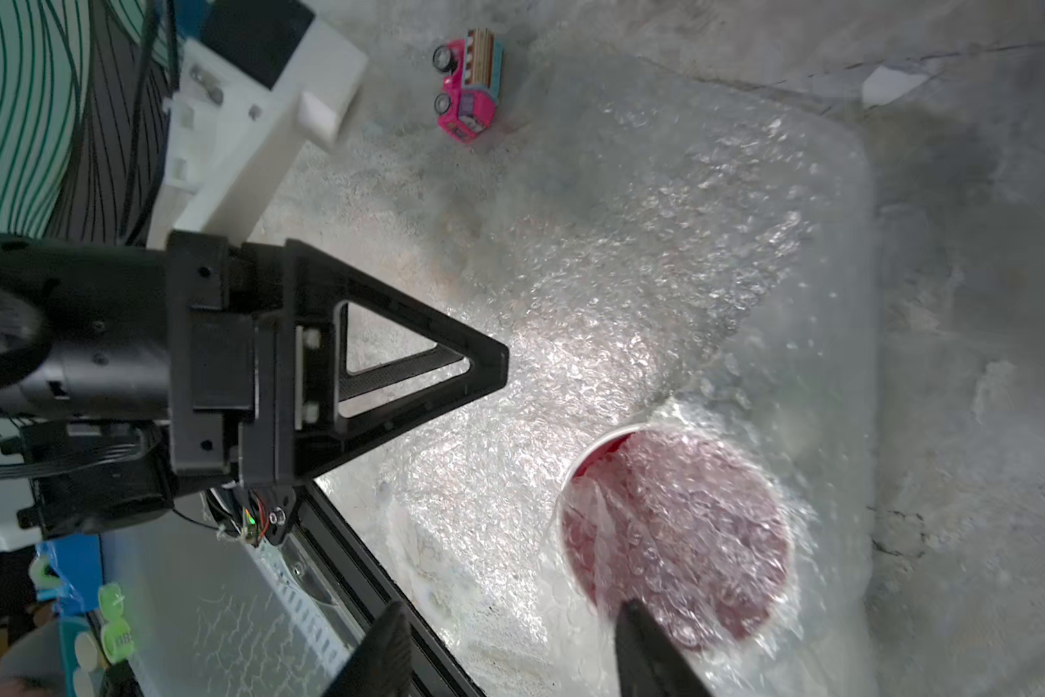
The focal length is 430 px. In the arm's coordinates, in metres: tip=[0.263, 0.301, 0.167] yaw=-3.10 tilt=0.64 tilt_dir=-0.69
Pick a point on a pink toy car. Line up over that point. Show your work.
Pink toy car: pixel (467, 90)
Where the gripper would land: (648, 465)
Offset right in the picture ~ -0.103 m
Offset up in the picture ~ 0.201 m
Picture right, in the arm's axes = (cos(yaw), sin(yaw)) = (cos(-3.10), sin(-3.10)) = (-0.999, -0.042)
Picture up, in the arm's axes = (-sin(yaw), cos(yaw)) = (0.042, -0.999)
Move = offset right * picture right + offset up * picture up = -0.103 * (-0.999, -0.042) + 0.201 * (0.042, -0.999) = (0.111, -0.196) m
Target = tip + move = (0.263, 0.301) + (0.111, -0.196) = (0.374, 0.105) m
Distance to move = sqrt(0.111**2 + (-0.196)**2) = 0.225 m
Lined up before the move (within 0.02 m)? 0.225 >= 0.02, so no
